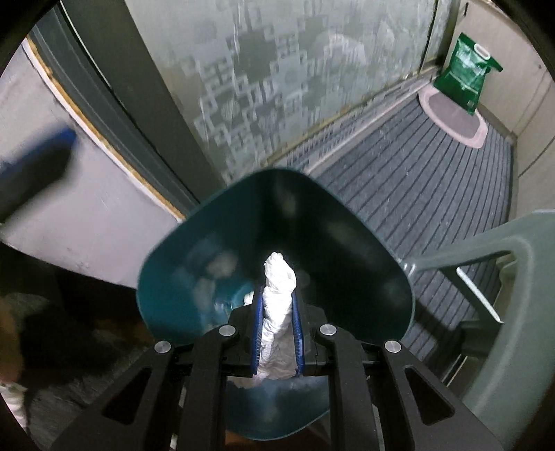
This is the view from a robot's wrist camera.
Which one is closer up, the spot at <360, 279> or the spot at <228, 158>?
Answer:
spot at <360, 279>
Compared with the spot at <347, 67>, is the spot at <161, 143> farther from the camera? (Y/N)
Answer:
N
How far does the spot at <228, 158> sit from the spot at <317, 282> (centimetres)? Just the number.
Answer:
28.8
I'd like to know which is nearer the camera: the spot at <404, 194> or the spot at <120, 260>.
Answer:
spot at <120, 260>
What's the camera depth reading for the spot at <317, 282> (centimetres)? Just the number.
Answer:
41.9
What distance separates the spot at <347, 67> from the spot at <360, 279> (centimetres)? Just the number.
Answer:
39.1
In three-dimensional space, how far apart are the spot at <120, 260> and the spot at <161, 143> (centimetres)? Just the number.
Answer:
15.5
